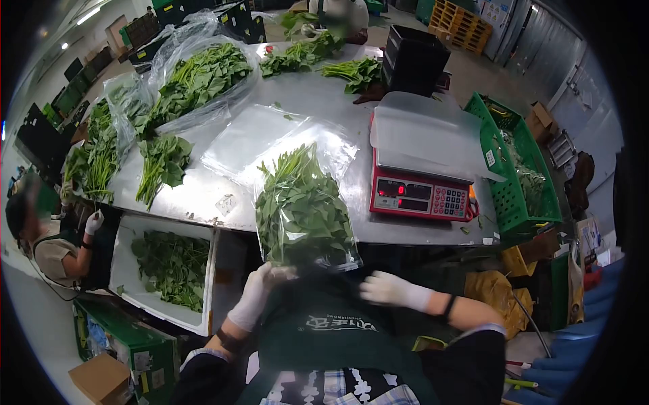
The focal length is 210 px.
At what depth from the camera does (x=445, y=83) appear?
0.727 m

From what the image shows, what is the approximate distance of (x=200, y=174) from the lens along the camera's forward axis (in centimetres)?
59.9

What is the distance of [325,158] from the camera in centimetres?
59.4

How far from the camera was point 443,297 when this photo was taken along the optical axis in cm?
36.4

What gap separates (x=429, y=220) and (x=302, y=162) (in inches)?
15.29

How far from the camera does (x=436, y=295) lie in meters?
0.374

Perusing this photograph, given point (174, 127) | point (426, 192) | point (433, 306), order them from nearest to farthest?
1. point (433, 306)
2. point (426, 192)
3. point (174, 127)

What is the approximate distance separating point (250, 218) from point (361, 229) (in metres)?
0.288

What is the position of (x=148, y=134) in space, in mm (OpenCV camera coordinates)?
(-751, -296, 685)

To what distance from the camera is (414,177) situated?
48.4 centimetres

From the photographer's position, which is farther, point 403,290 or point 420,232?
point 420,232

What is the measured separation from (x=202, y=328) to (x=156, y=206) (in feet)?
1.488

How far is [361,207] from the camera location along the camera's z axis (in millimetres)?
544

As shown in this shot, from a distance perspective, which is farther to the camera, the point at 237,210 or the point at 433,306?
the point at 237,210

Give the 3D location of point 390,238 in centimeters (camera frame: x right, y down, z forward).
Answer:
(19.5, 9.8, 49.3)

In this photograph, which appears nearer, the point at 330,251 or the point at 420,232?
the point at 330,251

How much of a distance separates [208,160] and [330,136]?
40.5 cm

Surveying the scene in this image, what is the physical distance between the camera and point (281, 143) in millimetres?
617

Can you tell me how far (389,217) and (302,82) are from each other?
653mm

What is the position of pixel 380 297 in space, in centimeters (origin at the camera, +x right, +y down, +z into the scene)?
(14.8, 21.7, 40.8)

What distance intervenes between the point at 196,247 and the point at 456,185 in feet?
3.853

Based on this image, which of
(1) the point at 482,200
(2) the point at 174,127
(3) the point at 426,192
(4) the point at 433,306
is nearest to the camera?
(4) the point at 433,306

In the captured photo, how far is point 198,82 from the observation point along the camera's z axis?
66.7 centimetres
